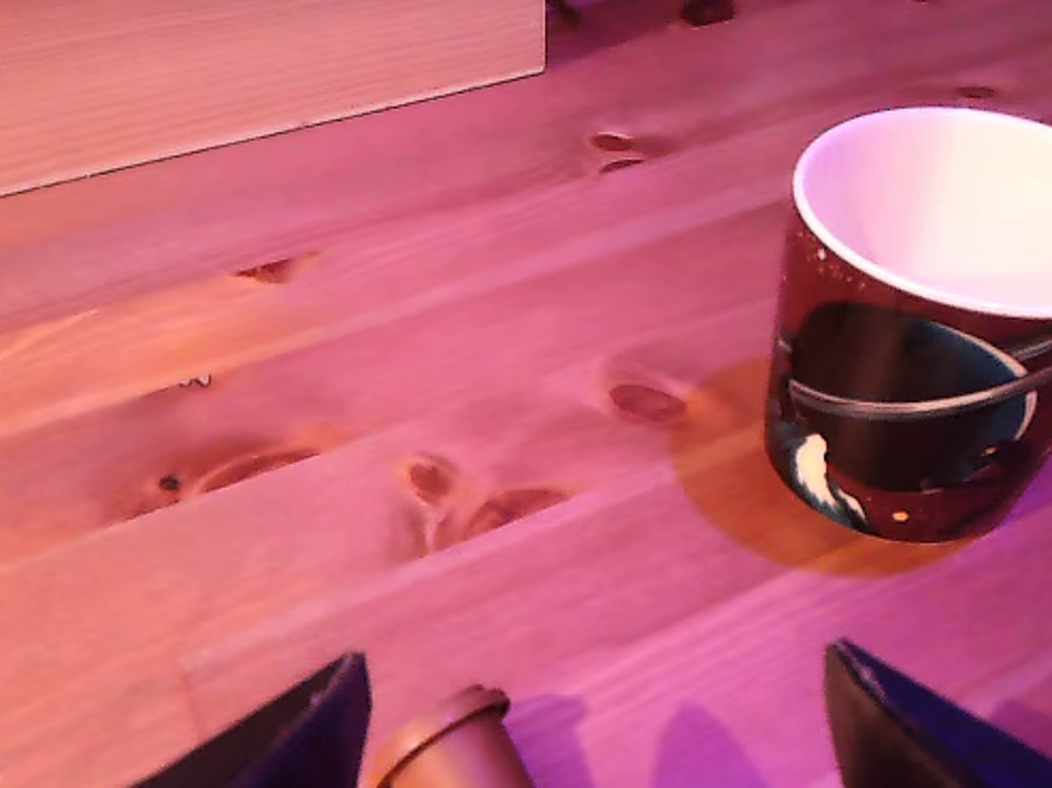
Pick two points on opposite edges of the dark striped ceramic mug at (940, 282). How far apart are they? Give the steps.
Physical size ≈ 10.6 cm
Endpoints: (794, 491), (1049, 128)
Apparent size = √((1049 − 794)² + (491 − 128)²) = 444 px
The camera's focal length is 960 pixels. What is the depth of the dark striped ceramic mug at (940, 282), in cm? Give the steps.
Distance = focal length × physical size ÷ apparent size = 960 × 10.6 ÷ 444 = 22.9 cm
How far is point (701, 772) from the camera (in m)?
0.204
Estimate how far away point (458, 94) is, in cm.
40.9
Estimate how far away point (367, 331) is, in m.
0.303
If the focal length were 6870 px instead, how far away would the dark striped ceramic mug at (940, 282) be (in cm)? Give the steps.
Distance = focal length × physical size ÷ apparent size = 6870 × 10.6 ÷ 444 = 164.0 cm
